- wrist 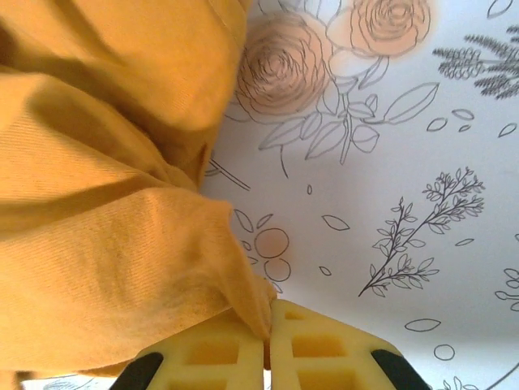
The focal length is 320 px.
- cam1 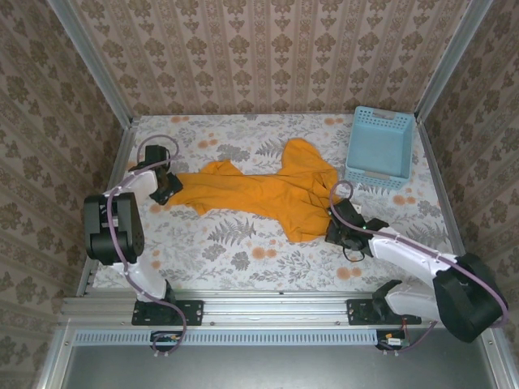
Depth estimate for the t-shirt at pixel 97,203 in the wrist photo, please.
0.075 m

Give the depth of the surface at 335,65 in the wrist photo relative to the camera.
0.112 m

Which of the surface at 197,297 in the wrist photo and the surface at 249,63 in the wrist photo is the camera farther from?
The surface at 249,63 in the wrist photo

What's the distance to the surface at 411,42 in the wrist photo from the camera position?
0.107 m

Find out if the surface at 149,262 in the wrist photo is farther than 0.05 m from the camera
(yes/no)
Yes

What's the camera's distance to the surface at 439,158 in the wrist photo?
0.106 m

